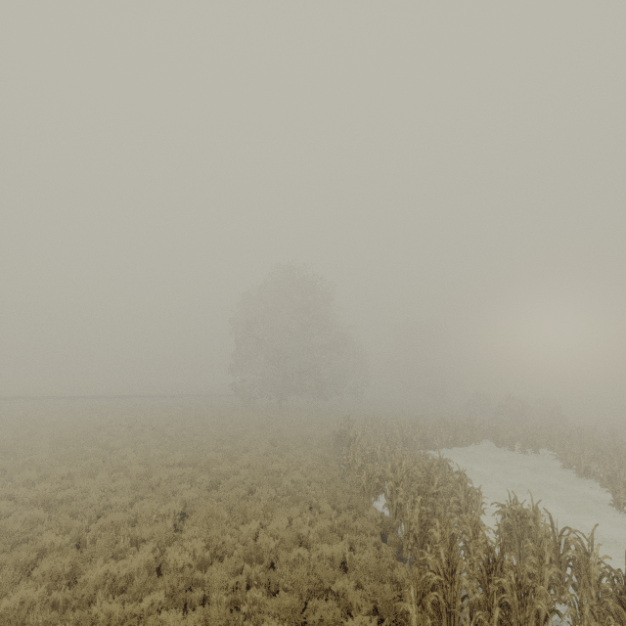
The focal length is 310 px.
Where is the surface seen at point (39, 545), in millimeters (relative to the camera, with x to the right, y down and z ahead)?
(-6493, 5517, 7434)

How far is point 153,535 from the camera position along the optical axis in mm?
7879

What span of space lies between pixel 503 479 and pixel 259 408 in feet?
82.2

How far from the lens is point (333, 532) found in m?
8.75

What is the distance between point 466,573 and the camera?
8.24 metres

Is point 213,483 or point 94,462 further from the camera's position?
point 94,462

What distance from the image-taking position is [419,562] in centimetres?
786

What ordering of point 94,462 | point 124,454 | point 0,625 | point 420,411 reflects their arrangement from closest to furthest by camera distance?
point 0,625 → point 94,462 → point 124,454 → point 420,411

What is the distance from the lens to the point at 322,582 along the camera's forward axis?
6746 millimetres

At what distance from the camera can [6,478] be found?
1158 centimetres

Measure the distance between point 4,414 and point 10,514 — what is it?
2009cm

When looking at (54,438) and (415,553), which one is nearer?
(415,553)

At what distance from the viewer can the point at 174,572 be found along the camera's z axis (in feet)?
22.1

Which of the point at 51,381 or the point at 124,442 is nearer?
the point at 124,442

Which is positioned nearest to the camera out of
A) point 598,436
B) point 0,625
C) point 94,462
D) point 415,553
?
point 0,625

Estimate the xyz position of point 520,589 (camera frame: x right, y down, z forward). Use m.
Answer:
(3.62, 4.81, 5.45)

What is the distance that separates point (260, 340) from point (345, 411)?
16065 mm

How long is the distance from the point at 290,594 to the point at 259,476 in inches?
245

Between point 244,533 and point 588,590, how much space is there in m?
7.93

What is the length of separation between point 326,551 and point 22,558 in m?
6.38

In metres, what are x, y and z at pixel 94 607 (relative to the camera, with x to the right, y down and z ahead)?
(-3.69, 4.98, 5.29)

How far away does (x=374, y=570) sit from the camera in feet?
23.4
